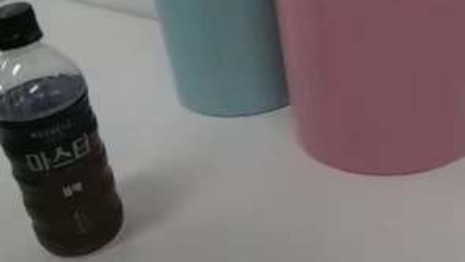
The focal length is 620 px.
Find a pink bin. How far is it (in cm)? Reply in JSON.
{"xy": [385, 0], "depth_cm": 40.4}
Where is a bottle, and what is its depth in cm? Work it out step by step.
Location: (59, 142)
Endpoints: (6, 3), (89, 253)
Span in pixels = √((89 − 6)² + (253 − 3)²) = 263 px
Physical span ≈ 18.6 cm
Distance = focal length × physical span / span in pixels = 620 × 18.6 / 263 = 43.8 cm
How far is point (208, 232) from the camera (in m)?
0.452
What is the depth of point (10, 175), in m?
0.581
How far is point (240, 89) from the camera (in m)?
0.578
